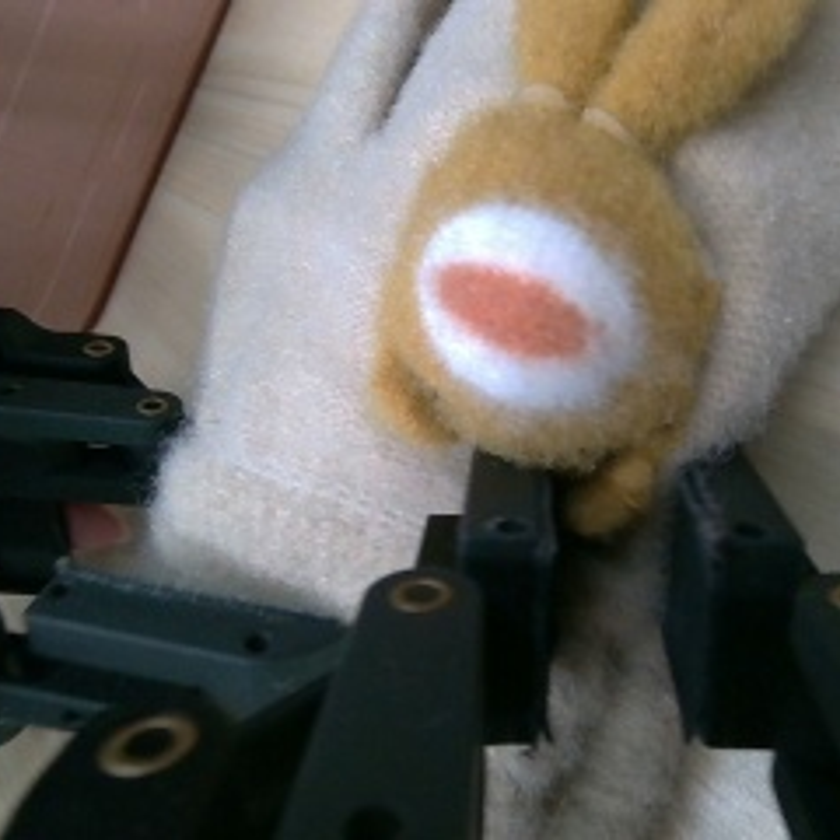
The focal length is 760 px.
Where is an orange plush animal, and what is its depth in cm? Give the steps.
Pixel: (551, 292)
Edge pixels: (420, 187), (705, 270)
Size in pixels = √((705 − 420)² + (270 − 187)²) = 297 px
Real size ≈ 3.7 cm
Depth = focal length × real size / size in pixels = 760 × 3.7 / 297 = 9.5 cm
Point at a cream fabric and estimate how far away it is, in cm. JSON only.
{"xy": [295, 498], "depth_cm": 11.3}
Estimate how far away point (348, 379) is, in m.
0.109
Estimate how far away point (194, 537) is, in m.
0.119
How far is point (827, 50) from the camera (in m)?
0.078
